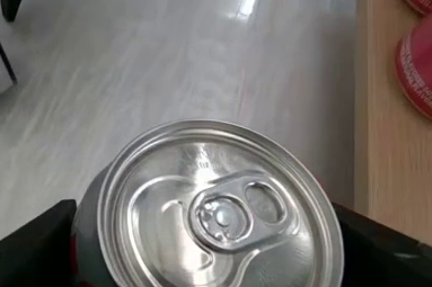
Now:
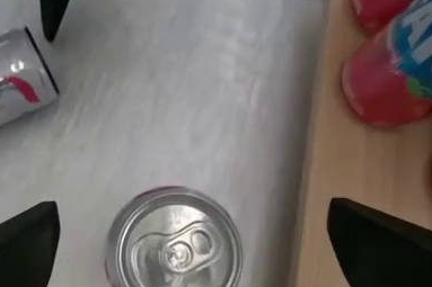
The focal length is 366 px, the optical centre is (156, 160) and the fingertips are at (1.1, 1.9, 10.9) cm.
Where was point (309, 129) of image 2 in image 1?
[358, 131]
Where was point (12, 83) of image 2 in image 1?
out of view
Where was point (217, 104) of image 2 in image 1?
[226, 107]
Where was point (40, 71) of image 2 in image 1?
out of view
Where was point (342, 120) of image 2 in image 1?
[403, 117]
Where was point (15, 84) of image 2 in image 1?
out of view
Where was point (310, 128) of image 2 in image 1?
[359, 129]
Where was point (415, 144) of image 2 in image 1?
out of view
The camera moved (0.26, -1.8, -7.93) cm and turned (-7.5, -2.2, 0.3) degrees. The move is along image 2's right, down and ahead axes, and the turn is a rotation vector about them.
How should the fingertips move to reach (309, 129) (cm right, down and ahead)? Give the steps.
Match in image 1: (358, 131)
Lens distortion: small
Corrected for the turn = (358, 131) rotated by (7.5, 2.2, -0.3) degrees = (381, 80)
Disparity in x = 381 - 309 = 72 px
Pixels from centre = 381 - 156 = 225 px
Depth = (focal length * move right - pixels from centre * move ahead) / disparity = (366 * 0.26 - 225 * (-7.93)) / 72 = (95.16 - (-1784.25)) / 72 = 1879.41 / 72 = 26.1 cm
Right of the camera = (x - centre x) * depth / focal length = (309 - 156) * 26.1 / 366 = 10.9 cm
Down from the camera = (y - centre y) * depth / focal length = (129 - 160) * 26.1 / 366 = -2.2 cm
From the fingertips = (right, down, depth) - fingertips = (10.9, -2.2, 26.1) - (1.1, 1.9, 10.9) = (9.8, -4.1, 15.2) cm
Between the fingers? no
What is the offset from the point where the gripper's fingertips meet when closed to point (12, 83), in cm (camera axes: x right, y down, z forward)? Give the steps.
Match in image 1: out of view, so can't triangulate
Depth ~ 24.0 cm
Right of the camera = (x - centre x) * depth / focal length = (12 - 156) * 24.0 / 366 = -9.4 cm
Down from the camera = (y - centre y) * depth / focal length = (83 - 160) * 24.0 / 366 = -5.0 cm
From the fingertips = (right, down, depth) - fingertips = (-9.4, -5.0, 24.0) - (1.1, 1.9, 10.9) = (-10.5, -6.9, 13.1) cm
Between the fingers? no
